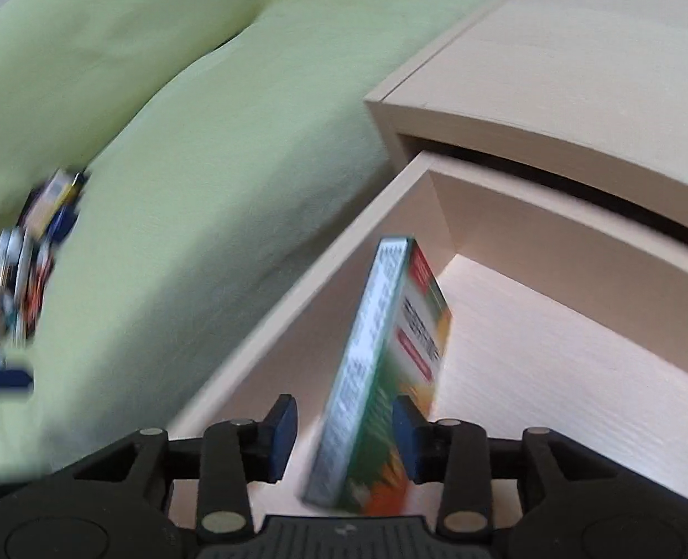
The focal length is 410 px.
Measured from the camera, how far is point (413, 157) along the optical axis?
0.262m

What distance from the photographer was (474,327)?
0.266 metres

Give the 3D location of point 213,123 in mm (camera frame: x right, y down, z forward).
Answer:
(-167, -204, 490)

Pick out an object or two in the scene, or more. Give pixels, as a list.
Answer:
- box (377, 369)

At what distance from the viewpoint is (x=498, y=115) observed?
0.188 m

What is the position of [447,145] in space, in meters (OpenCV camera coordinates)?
(0.065, -0.084, 0.245)

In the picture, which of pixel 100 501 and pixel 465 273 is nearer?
pixel 100 501

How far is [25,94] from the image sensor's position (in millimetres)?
586

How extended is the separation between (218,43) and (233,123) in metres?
0.524

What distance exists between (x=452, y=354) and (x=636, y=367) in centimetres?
12.3

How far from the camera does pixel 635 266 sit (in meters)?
0.169

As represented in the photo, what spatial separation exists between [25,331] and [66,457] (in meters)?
0.227

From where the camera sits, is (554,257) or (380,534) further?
(554,257)

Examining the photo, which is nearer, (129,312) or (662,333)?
(662,333)

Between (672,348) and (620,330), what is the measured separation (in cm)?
3.8

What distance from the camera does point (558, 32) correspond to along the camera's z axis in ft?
0.709

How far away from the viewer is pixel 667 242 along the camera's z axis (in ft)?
0.495

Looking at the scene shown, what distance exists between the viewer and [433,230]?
27.1 cm
